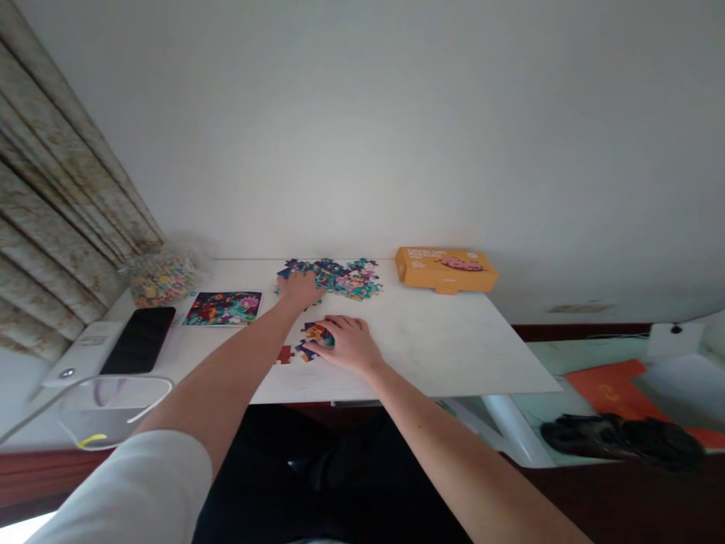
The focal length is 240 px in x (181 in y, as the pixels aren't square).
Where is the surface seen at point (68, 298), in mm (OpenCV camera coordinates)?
(-508, 62, 322)

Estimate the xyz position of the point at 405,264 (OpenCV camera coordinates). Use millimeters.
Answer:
(107, -27, 644)

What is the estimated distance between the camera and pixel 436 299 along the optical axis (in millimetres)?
631

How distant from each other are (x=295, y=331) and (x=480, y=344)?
0.386m

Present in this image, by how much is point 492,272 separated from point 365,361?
1.490ft

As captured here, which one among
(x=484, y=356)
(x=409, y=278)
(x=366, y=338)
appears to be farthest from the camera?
(x=409, y=278)

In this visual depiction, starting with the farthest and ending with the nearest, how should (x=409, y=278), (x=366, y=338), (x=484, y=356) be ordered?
(x=409, y=278)
(x=484, y=356)
(x=366, y=338)

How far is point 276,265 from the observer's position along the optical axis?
640mm

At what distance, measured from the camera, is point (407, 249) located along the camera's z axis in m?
0.688

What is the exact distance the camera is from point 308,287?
507mm

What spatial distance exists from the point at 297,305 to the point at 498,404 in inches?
26.33

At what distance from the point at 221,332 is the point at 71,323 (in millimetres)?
265

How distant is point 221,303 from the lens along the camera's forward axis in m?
0.501

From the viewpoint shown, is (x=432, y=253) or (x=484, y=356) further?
(x=432, y=253)

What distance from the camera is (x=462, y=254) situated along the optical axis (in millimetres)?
703

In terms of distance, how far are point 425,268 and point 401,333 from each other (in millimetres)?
229

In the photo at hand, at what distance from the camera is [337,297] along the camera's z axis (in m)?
0.573

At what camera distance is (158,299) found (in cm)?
44.5

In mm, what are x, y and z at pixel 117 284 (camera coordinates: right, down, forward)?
(-572, 39, 457)

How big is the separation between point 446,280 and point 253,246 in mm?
578

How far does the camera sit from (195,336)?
0.415 metres

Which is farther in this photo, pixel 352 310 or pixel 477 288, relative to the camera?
pixel 477 288

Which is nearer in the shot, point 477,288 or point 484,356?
point 484,356
